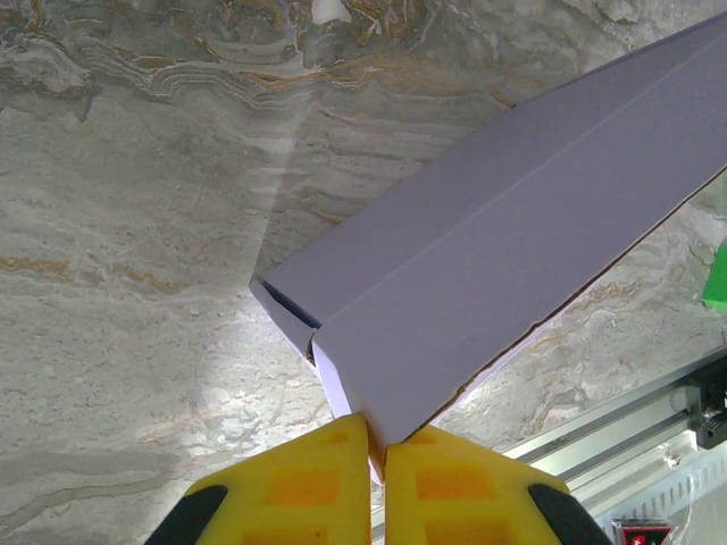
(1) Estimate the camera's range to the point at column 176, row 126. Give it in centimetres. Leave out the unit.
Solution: 21.6
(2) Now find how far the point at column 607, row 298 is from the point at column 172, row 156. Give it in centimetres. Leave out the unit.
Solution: 30.5
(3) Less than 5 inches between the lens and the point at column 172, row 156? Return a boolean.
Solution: false
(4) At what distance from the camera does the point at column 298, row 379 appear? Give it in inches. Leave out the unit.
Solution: 9.9
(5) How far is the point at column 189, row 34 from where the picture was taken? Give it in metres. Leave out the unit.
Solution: 0.214
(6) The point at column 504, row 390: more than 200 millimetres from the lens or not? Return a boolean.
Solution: true
